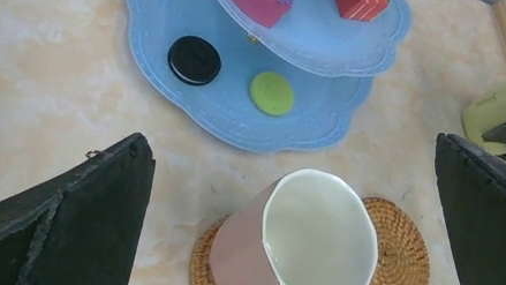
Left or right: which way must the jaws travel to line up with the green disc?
My answer: left.
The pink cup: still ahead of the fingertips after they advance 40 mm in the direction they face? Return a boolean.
true
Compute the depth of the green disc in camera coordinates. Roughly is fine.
I'd estimate 467 mm.
